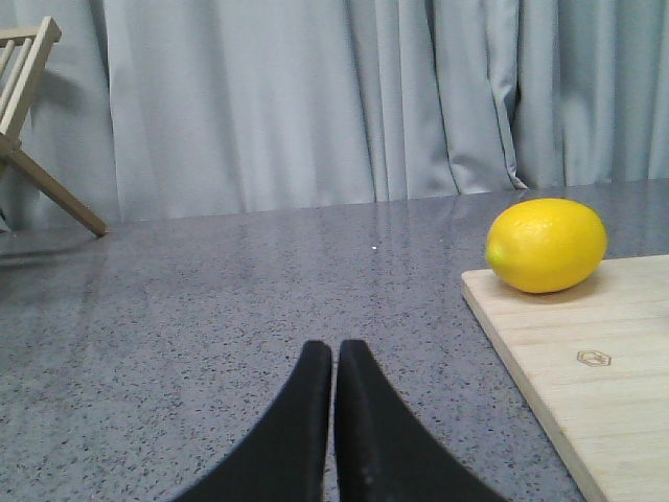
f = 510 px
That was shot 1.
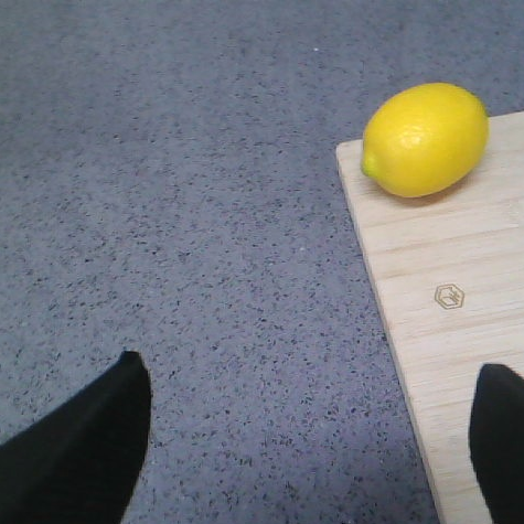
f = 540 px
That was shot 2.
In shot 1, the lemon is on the right.
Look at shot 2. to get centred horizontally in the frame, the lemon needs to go left.
